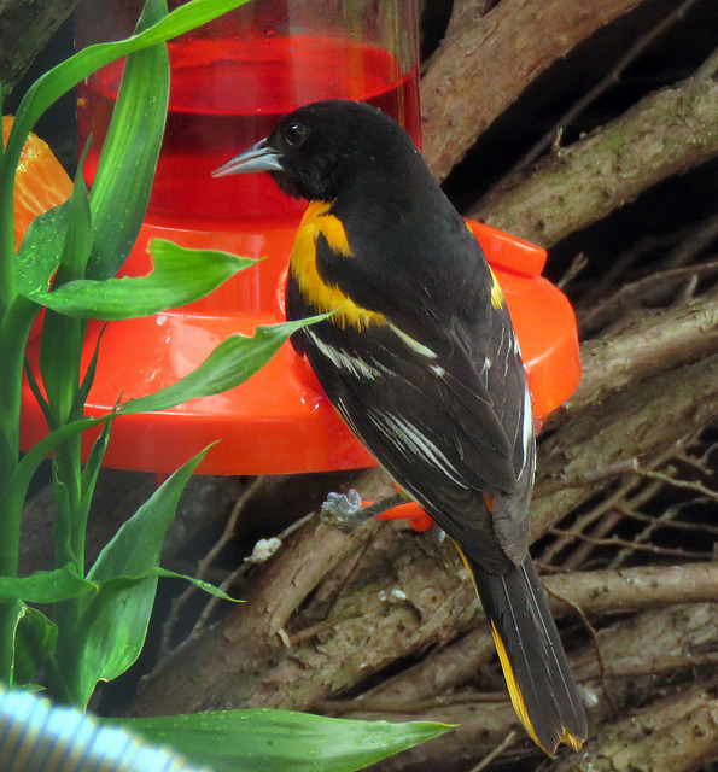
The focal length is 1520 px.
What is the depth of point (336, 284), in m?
0.43
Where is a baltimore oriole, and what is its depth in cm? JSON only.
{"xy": [422, 366], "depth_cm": 42.6}
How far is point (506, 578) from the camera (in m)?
0.44
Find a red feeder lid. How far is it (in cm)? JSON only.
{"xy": [287, 380], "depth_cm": 41.0}
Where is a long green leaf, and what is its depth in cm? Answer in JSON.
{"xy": [120, 606], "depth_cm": 36.8}
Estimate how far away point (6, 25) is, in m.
0.55
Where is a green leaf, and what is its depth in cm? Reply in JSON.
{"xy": [282, 738], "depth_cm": 36.1}
